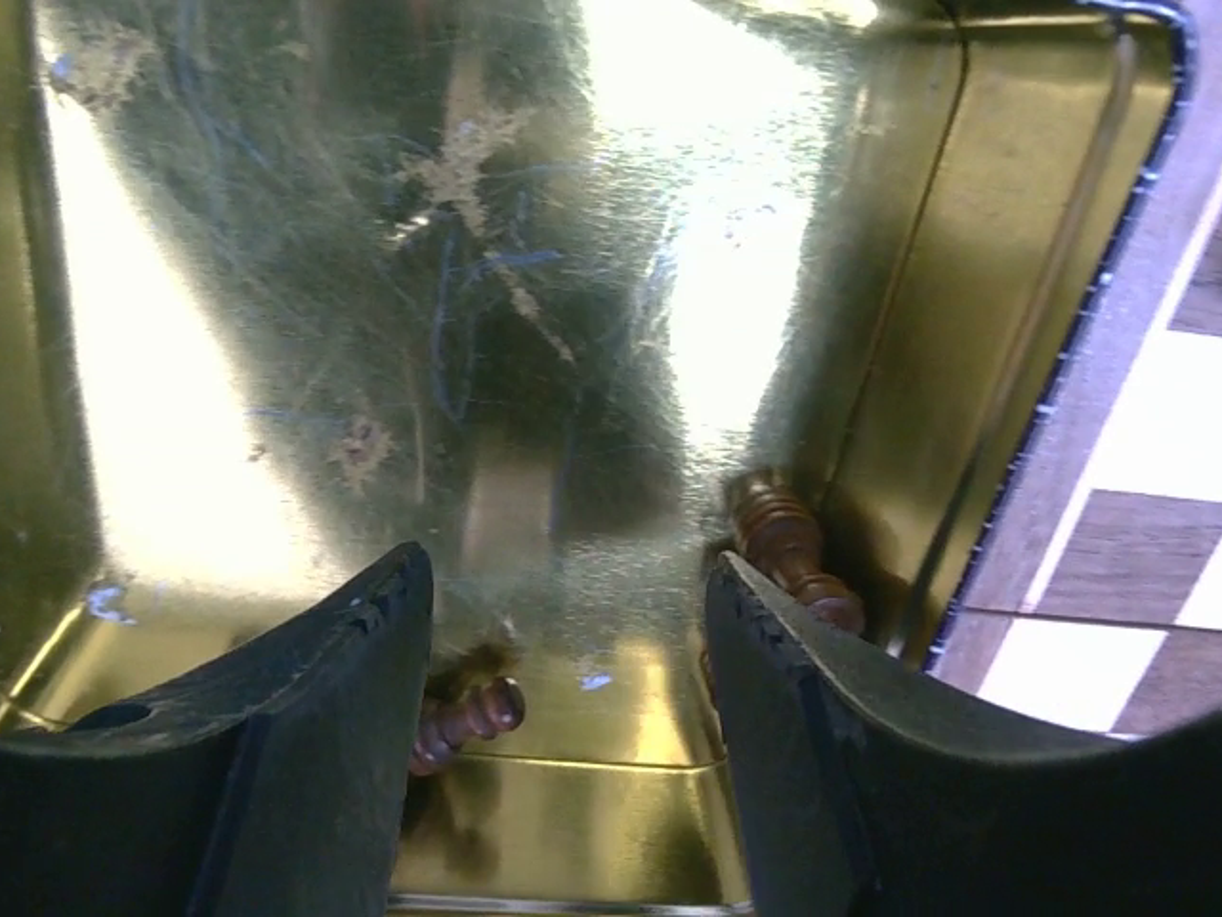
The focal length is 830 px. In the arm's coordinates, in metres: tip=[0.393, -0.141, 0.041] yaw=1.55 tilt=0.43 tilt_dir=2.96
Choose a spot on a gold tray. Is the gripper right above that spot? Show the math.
Gold tray: at (287, 285)
Where the gripper would land: (560, 514)
Gap right in the picture ≈ -0.047 m
Gap up in the picture ≈ 0.047 m
Picture right, in the arm's axes = (cos(yaw), sin(yaw)) = (cos(1.55), sin(1.55)) = (0.021, 1.000)
Picture up, in the arm's axes = (-sin(yaw), cos(yaw)) = (-1.000, 0.021)
Move = gap right · picture right + gap up · picture up = -0.047 · (0.021, 1.000) + 0.047 · (-1.000, 0.021) = (-0.048, -0.046) m
Target = tip + move = (0.393, -0.141) + (-0.048, -0.046) = (0.345, -0.187) m
Distance to move = √((-0.048)² + (-0.046)²) = 0.066 m
Lined up (within 0.02 m)? 0.066 ≥ 0.02, so no
